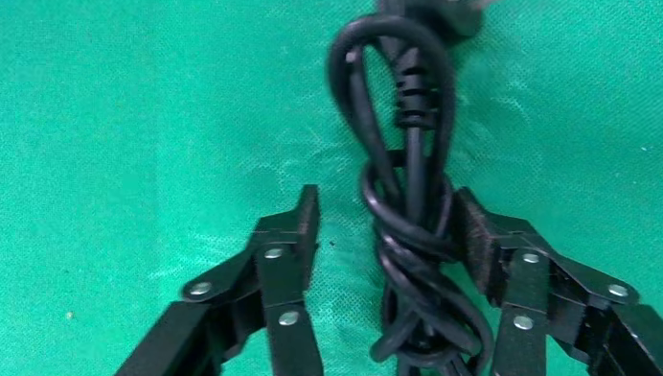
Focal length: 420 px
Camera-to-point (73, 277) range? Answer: 20.2 cm.
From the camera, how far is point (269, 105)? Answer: 17.0 cm.
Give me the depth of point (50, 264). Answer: 20.3 cm.
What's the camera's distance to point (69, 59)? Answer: 18.5 cm.
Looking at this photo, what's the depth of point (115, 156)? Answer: 18.7 cm.
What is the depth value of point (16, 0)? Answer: 18.7 cm.
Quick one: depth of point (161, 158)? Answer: 18.3 cm.
